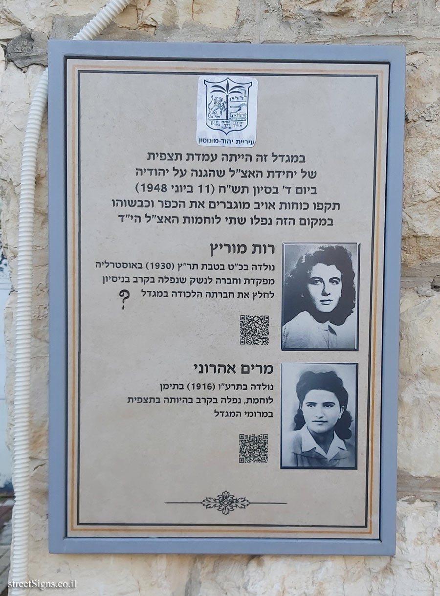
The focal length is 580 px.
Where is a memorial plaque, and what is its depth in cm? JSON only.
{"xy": [225, 296], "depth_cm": 68.1}
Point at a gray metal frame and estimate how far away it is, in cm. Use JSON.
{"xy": [388, 298], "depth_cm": 68.0}
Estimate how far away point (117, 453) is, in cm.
68.1
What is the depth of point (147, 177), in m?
0.68
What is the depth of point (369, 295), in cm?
68.0
